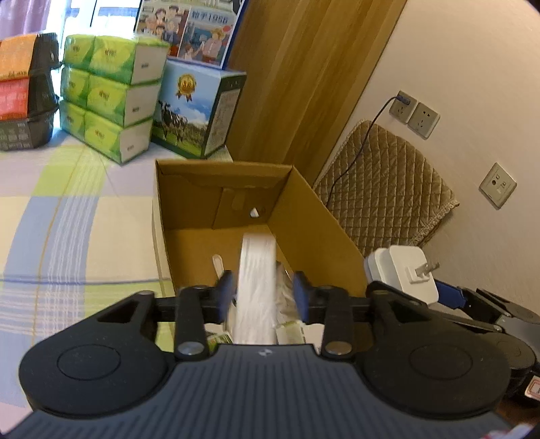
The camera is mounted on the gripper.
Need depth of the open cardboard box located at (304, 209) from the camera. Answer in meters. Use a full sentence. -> From where the picture was taken, the open cardboard box located at (304, 209) is about 0.375 m away.
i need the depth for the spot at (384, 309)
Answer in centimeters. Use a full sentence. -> The spot at (384, 309) has a depth from the camera of 7.8 cm.
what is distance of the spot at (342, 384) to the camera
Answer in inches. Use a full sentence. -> In camera coordinates, the spot at (342, 384) has a depth of 1.8 in.
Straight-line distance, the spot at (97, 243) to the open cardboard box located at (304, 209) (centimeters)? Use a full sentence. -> Taking depth into account, the spot at (97, 243) and the open cardboard box located at (304, 209) are 31.6 cm apart.
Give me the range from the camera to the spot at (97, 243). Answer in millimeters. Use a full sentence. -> From the lens, the spot at (97, 243) is about 313 mm away.
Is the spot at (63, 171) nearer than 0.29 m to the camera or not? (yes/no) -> No.
